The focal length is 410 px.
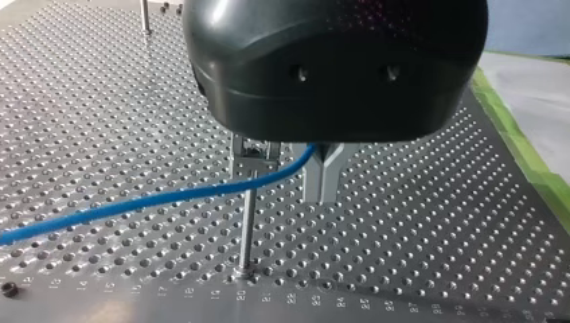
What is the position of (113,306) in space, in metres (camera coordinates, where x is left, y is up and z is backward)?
(0.129, -0.097, -0.301)

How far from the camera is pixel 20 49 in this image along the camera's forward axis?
0.593 meters

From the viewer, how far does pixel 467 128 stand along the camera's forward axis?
22.80 inches

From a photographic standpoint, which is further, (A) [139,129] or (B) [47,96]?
(B) [47,96]

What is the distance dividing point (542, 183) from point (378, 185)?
211 mm

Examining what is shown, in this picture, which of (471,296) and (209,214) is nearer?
(471,296)

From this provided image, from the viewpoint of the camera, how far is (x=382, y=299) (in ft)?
1.100

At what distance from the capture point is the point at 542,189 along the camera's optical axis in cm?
48.6

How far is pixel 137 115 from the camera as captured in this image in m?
0.500

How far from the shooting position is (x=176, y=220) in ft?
1.228

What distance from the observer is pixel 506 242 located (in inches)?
15.98

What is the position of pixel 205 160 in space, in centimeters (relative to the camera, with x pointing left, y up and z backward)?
(9.3, 1.5, -44.7)

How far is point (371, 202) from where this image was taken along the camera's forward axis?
42.8cm

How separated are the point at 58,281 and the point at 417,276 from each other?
291 mm

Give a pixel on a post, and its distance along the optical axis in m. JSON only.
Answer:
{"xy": [248, 228], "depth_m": 0.306}

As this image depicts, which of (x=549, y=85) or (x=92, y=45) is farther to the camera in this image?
(x=549, y=85)

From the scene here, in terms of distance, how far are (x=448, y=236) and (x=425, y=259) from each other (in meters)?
0.046

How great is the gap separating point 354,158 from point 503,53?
0.574 meters
